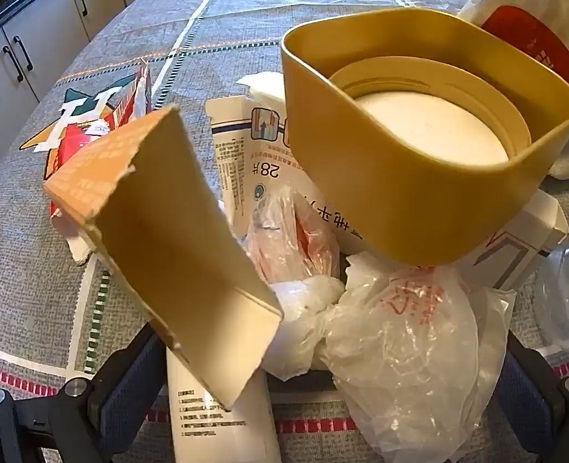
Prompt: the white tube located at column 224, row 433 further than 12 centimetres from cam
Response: No

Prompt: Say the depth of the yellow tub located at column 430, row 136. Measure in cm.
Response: I'd say 7.8 centimetres.

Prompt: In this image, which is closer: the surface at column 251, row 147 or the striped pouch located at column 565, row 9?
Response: The striped pouch located at column 565, row 9, I think.

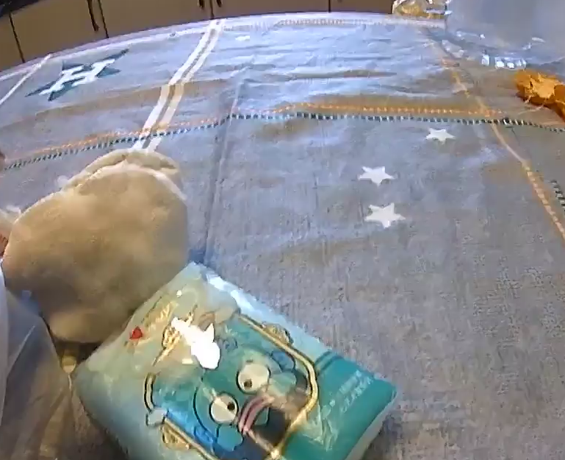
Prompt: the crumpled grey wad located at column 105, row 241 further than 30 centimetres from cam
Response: No

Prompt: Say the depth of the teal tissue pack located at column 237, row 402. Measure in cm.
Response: I'd say 10.2 centimetres.

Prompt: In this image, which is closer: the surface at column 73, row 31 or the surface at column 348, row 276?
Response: The surface at column 348, row 276, I think.

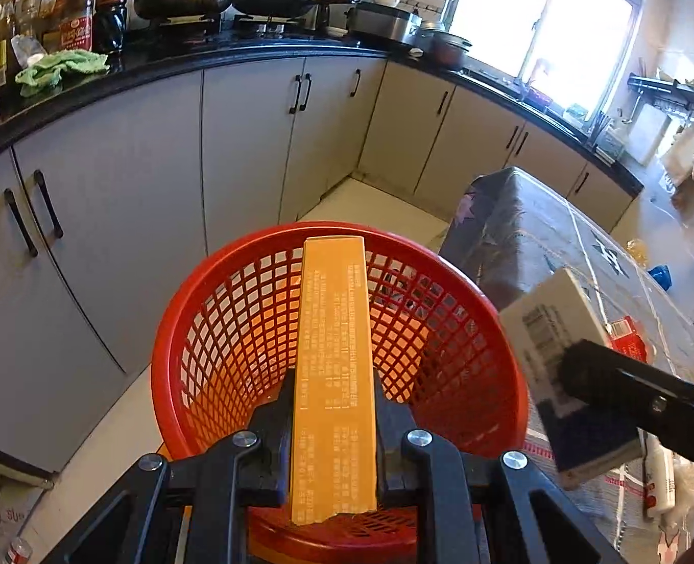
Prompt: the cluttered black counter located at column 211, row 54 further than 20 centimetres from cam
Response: Yes

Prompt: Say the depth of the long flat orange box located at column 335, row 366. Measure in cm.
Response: I'd say 9.3 centimetres.

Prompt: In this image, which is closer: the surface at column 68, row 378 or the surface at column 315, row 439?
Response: The surface at column 315, row 439, I think.

